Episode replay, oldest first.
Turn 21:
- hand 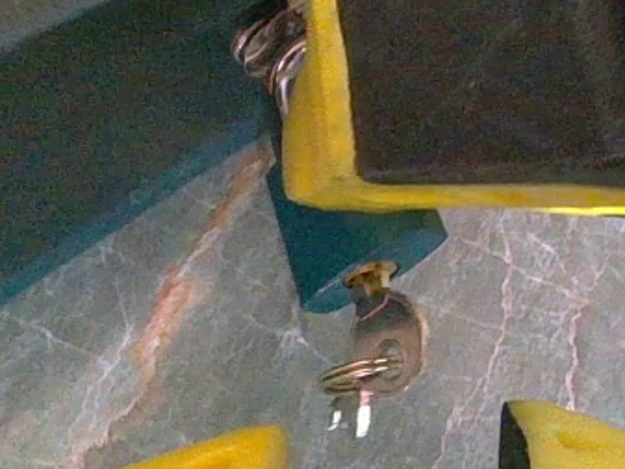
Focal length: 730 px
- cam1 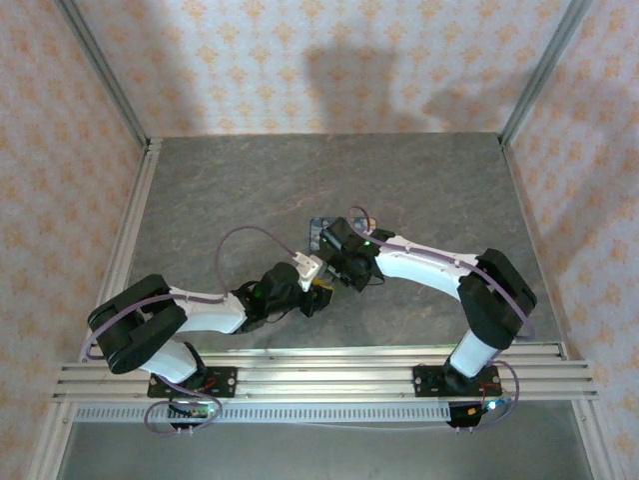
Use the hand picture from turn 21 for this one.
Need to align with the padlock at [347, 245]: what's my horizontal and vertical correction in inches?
left: 0.3 in, then up: 0.7 in
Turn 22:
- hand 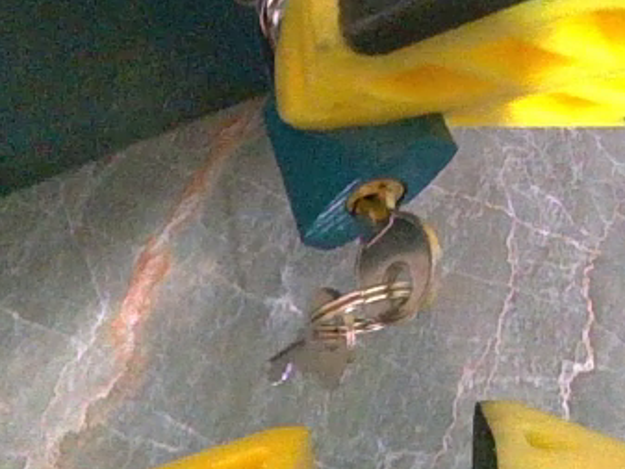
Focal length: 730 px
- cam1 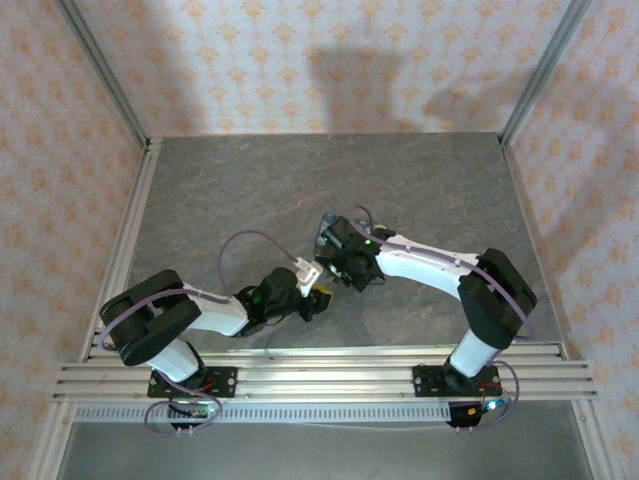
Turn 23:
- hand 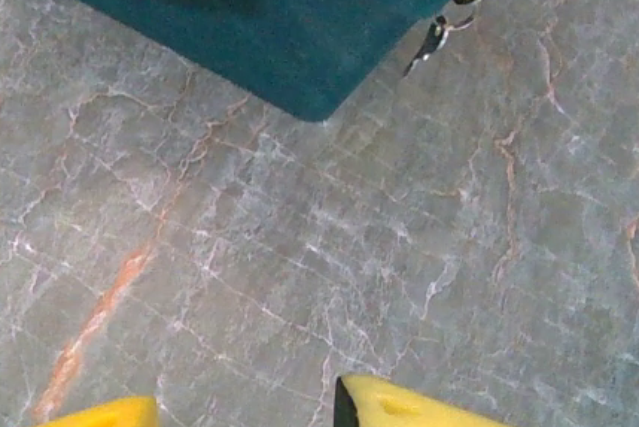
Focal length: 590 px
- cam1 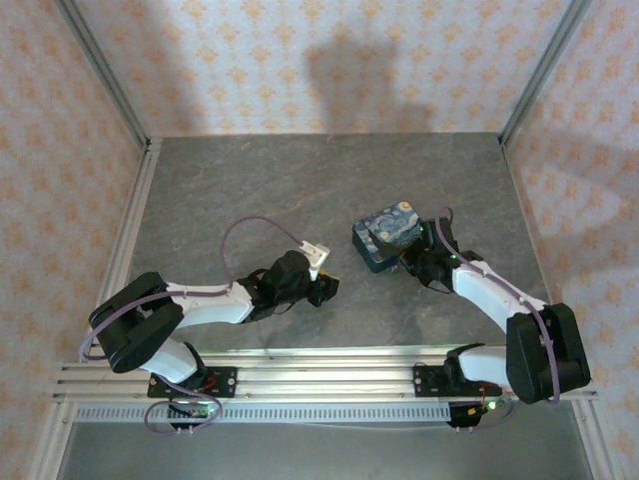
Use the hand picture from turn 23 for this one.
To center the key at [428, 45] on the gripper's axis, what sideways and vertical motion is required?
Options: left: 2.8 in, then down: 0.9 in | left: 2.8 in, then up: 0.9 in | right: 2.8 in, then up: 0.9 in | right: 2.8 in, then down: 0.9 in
right: 2.8 in, then up: 0.9 in
